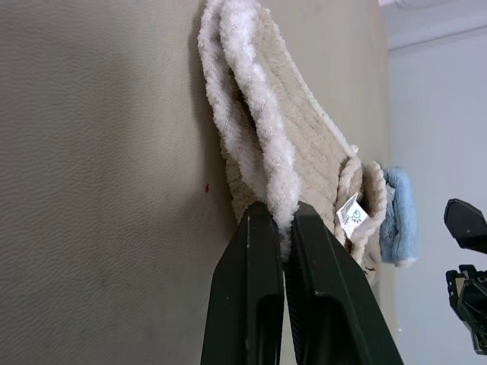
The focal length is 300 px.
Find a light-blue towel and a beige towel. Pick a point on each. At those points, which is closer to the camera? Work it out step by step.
Light-blue towel: pixel (399, 242), depth: about 45.5 cm
Beige towel: pixel (288, 155), depth: about 8.6 cm
Depths: 8.6 < 45.5
Answer: beige towel
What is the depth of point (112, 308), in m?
0.079
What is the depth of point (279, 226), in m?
0.078
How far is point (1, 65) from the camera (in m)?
0.061
